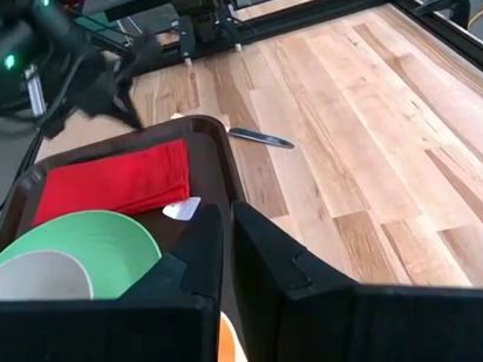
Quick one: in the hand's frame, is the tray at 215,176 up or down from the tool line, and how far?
down 162 mm
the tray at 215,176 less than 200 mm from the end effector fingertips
no
